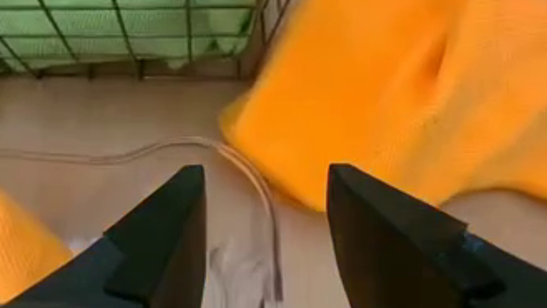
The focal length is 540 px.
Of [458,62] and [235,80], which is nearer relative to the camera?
[458,62]

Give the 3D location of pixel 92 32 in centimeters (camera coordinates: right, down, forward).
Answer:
(-8.6, -5.7, 24.3)

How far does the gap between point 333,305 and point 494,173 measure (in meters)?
0.100

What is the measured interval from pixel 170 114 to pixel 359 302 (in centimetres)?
21.9

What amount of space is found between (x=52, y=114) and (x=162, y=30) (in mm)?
88

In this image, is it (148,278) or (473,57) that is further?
(473,57)

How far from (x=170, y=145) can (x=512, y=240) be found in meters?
0.183

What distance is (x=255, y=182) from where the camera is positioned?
0.285 m

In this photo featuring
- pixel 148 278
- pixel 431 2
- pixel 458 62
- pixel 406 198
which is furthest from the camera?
pixel 431 2

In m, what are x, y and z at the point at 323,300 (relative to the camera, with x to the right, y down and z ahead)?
(0.023, 0.069, 0.268)

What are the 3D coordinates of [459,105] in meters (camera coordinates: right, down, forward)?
(0.080, -0.022, 0.243)

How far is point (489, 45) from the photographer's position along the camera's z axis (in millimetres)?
241

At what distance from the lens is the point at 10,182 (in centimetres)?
26.8

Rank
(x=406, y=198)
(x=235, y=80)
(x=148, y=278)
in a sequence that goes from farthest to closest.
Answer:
(x=235, y=80) > (x=406, y=198) > (x=148, y=278)

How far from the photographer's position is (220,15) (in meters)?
0.242

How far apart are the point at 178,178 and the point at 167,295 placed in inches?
1.23

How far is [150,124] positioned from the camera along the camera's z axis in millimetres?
291

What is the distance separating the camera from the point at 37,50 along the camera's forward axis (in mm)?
252

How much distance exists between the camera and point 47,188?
26.9 centimetres

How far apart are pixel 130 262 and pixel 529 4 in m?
0.233

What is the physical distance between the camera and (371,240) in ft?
0.280

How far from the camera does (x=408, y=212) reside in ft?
0.278

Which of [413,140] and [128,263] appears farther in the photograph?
[413,140]
